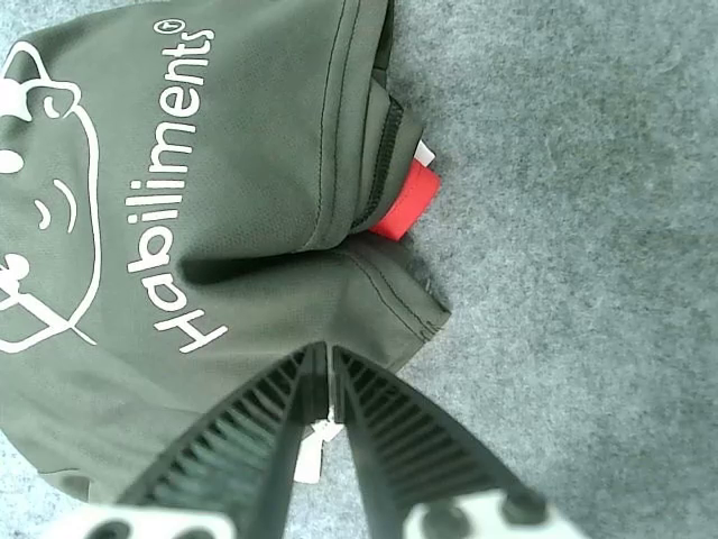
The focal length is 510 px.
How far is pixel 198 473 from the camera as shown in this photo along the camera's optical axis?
0.086 metres

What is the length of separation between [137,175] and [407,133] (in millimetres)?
108

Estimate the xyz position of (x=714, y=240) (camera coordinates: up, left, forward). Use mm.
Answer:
(14, -166, 236)

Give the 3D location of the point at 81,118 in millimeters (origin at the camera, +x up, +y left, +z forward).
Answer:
(56, 102, 188)

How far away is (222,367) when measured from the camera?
0.631ft

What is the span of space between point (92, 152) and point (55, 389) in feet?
0.395

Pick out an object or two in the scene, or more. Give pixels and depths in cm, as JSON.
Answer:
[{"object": "olive shirt", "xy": [257, 147], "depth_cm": 18.3}]

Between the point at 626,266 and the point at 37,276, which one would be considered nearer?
the point at 37,276

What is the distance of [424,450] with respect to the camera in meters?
0.093

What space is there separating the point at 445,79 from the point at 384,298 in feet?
0.362

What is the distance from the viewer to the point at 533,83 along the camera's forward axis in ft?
0.786

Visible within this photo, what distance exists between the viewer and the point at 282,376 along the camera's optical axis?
116mm

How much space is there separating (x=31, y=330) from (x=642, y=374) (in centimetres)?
28.2

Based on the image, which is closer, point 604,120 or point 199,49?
point 199,49

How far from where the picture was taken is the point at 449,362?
0.259 m

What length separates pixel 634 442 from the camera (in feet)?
0.822

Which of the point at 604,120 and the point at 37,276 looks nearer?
the point at 37,276

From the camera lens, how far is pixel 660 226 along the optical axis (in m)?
0.238
